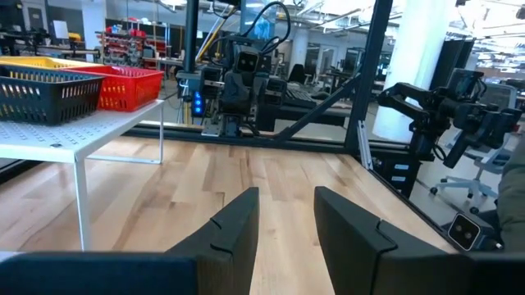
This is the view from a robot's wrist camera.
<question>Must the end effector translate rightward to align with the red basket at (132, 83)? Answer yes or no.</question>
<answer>No.</answer>
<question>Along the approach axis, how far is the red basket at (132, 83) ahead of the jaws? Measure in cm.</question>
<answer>Approximately 30.5 cm.</answer>
